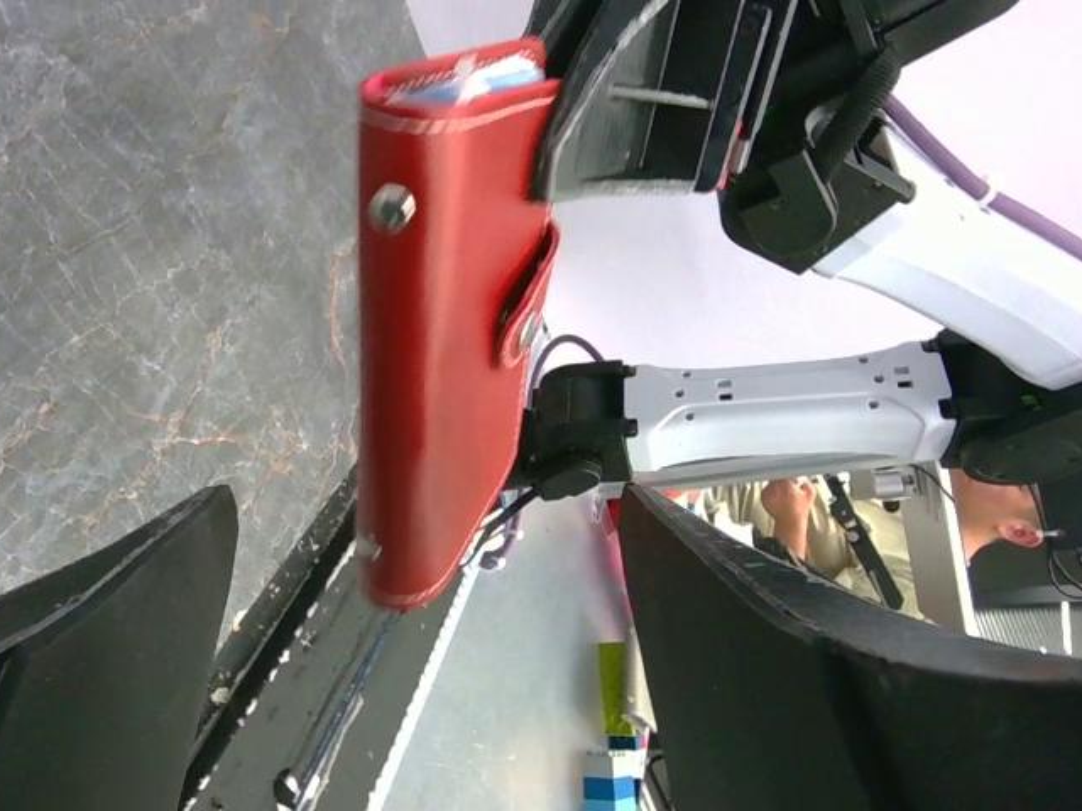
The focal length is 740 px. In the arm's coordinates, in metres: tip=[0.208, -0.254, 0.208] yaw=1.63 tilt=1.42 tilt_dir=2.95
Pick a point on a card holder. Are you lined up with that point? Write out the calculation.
Card holder: pixel (457, 232)
Where the gripper would land if it went straight down: (426, 498)
Error right in the image ≈ -0.033 m (as if seen from straight overhead; perspective puts the point's pixel right of the landing spot)
Error up in the image ≈ 0.034 m
Image right, in the arm's axes = (cos(yaw), sin(yaw)) = (cos(1.63), sin(1.63)) = (-0.059, 0.998)
Image up, in the arm's axes = (-sin(yaw), cos(yaw)) = (-0.998, -0.059)
Move = error right × image right + error up × image up = -0.033 × (-0.059, 0.998) + 0.034 × (-0.998, -0.059) = (-0.032, -0.035) m
New position = tip + move = (0.208, -0.254) + (-0.032, -0.035) = (0.176, -0.289) m
Distance to move = √((-0.032)² + (-0.035)²) = 0.047 m
Lined up (within 0.02 m)? 0.047 ≥ 0.02, so no
